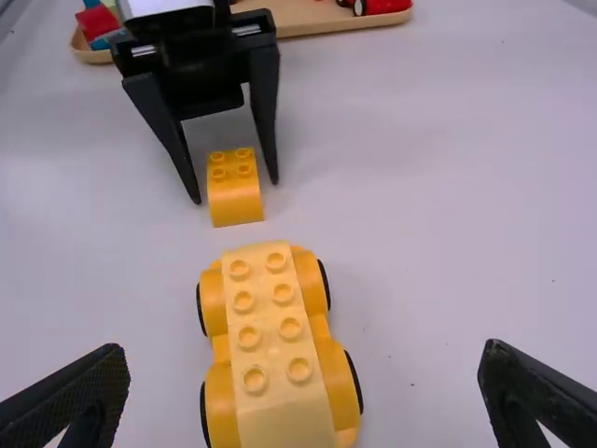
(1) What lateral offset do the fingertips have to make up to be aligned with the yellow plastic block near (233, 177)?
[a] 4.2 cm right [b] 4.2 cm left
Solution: b
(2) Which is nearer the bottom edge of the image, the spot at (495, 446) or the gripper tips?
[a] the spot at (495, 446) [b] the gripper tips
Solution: a
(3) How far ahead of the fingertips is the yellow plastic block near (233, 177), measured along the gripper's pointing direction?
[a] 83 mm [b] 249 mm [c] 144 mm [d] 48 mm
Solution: c
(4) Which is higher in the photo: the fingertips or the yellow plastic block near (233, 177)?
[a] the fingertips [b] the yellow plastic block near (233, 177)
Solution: b
